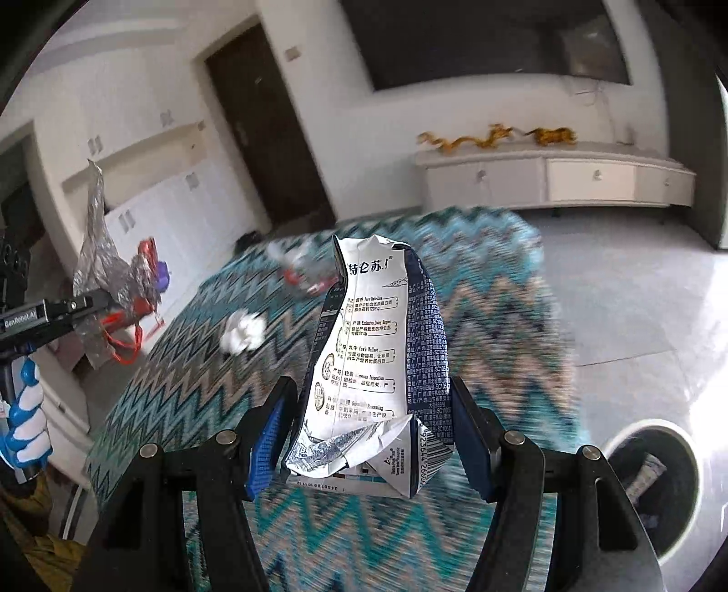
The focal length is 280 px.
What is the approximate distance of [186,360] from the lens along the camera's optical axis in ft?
1.138

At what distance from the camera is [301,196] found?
2390 millimetres

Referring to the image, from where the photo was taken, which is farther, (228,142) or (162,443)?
(228,142)

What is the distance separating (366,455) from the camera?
3.30 inches

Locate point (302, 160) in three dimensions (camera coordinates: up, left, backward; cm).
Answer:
(129.8, 57.8, -213.6)

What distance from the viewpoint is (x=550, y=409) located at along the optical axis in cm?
16.0

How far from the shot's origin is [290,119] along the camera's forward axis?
189.5cm

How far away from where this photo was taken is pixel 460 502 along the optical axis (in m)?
0.136

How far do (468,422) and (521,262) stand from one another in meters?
0.273

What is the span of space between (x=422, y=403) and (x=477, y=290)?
0.211 metres

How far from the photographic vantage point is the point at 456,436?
9.0 cm

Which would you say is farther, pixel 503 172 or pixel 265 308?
pixel 503 172

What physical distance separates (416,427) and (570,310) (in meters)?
0.961

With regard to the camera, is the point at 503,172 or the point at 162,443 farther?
the point at 503,172

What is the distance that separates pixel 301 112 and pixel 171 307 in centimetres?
163.9

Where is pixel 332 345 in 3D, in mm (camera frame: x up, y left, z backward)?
(-14, 14, -108)

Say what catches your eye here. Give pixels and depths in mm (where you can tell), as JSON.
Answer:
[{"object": "white low cabinet", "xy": [554, 177], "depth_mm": 1038}, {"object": "squashed white-and-navy milk carton", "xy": [377, 364], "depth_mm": 107}, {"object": "round white bin", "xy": [654, 487]}]

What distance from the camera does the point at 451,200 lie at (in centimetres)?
126.9
